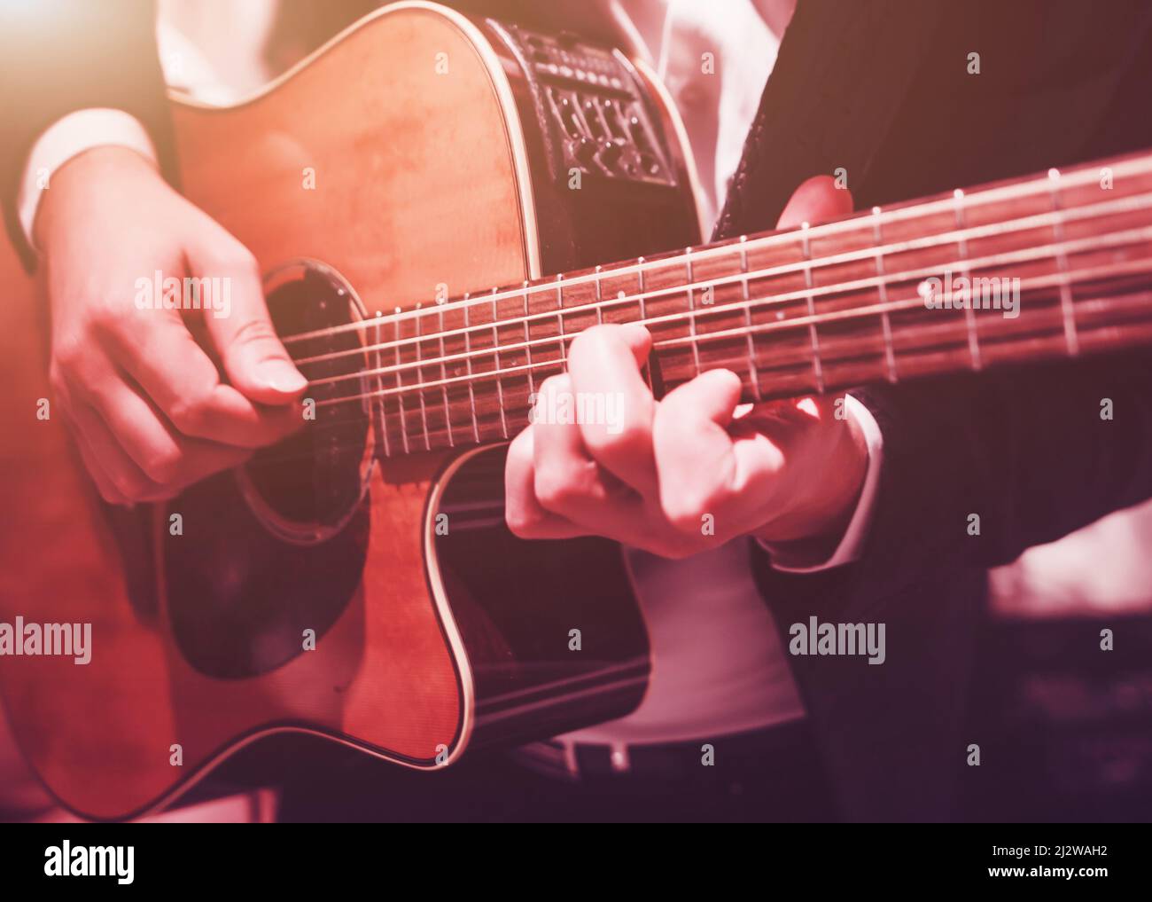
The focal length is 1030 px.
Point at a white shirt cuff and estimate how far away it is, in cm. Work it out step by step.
Position in the image: (863, 503)
Endpoints: (814, 572), (875, 418)
Apparent span = sqrt((875 - 814)^2 + (572 - 418)^2) = 166 px
True span: about 5.6 cm
Distance = focal length * true span / apparent span = 1030 * 5.6 / 166 = 34.7 cm
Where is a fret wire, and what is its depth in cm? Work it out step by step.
Position in the image: (1062, 267)
Endpoints: (1051, 169), (1074, 354)
Apparent span = sqrt((1074 - 1051)^2 + (354 - 169)^2) = 186 px
True span: about 4.6 cm
Distance = focal length * true span / apparent span = 1030 * 4.6 / 186 = 25.5 cm
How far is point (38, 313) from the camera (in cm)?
44.6
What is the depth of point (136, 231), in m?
0.389
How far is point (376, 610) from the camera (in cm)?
37.7
